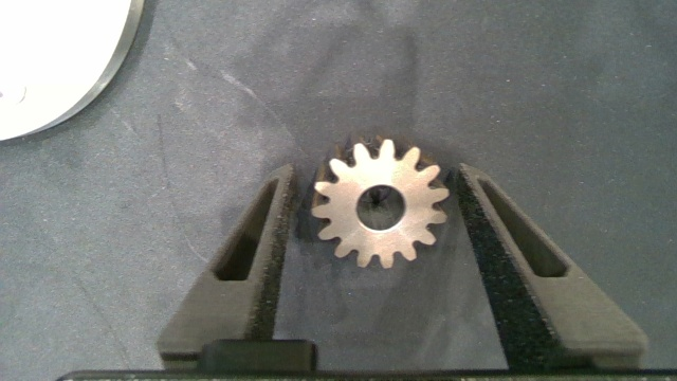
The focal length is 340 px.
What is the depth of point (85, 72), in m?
0.106
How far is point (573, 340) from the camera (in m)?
0.063
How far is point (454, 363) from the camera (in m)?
0.158
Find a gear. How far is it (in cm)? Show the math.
Location: (384, 170)
Endpoints: (327, 197), (441, 211)
Size in the image = √((441 - 327)² + (211 - 197)²) = 115 px
Physical size ≈ 3.4 cm
Depth = focal length × physical size / size in the image = 340 × 3.4 / 115 = 10.1 cm
